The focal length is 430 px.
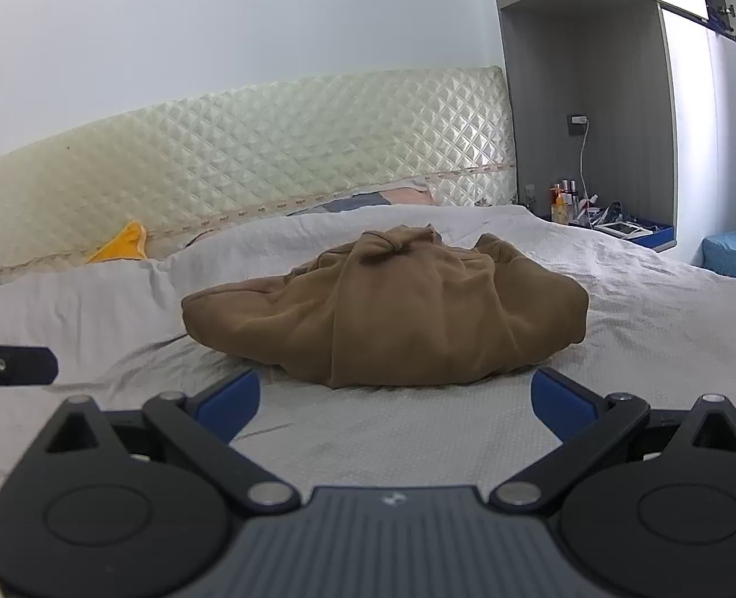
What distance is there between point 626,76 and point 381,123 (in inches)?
34.69

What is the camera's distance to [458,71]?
1217 mm

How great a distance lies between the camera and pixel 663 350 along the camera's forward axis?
44.8cm

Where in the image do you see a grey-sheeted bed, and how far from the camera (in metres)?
(675,305), 0.531 metres

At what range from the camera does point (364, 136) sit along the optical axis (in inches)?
46.45

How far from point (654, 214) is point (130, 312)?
156.0cm

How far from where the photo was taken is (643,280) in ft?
2.11

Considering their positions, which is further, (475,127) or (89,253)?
(475,127)

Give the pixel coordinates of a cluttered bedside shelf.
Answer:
(612, 225)

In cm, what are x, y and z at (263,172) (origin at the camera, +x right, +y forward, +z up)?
(-29.5, 112.3, 35.0)

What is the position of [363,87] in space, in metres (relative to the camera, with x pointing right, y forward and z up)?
(-0.022, 1.145, 0.626)

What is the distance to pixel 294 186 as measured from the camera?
1.16 m

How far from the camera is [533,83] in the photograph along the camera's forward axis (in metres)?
1.29

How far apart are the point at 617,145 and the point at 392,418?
137.4cm

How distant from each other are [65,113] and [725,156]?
2293 mm

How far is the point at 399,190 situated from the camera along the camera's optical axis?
48.08 inches

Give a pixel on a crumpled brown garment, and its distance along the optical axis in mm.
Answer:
(390, 317), 457 mm

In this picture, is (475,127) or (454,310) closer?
(454,310)

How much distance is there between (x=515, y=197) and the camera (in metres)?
1.38

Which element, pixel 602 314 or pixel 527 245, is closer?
pixel 602 314
